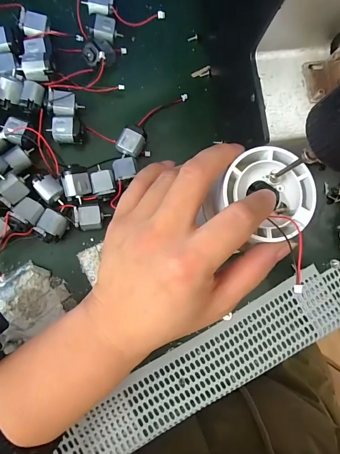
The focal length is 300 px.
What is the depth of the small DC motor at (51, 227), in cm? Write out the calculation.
Edge pixels: (60, 213), (42, 240)
Actual size: about 2.4 cm
Apparent size = sqrt((60 - 42)^2 + (240 - 213)^2) = 32 px
Distance = focal length * actual size / apparent size = 300 * 2.4 / 32 = 22.5 cm
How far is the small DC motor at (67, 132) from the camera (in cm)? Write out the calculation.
Edge pixels: (47, 130), (83, 130)
Actual size: about 2.8 cm
Apparent size = 83 - 47 = 36 px
Distance = focal length * actual size / apparent size = 300 * 2.8 / 36 = 23.3 cm
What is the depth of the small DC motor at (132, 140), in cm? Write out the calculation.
Edge pixels: (139, 127), (125, 155)
Actual size: about 2.5 cm
Apparent size = sqrt((139 - 125)^2 + (155 - 127)^2) = 31 px
Distance = focal length * actual size / apparent size = 300 * 2.5 / 31 = 24.2 cm
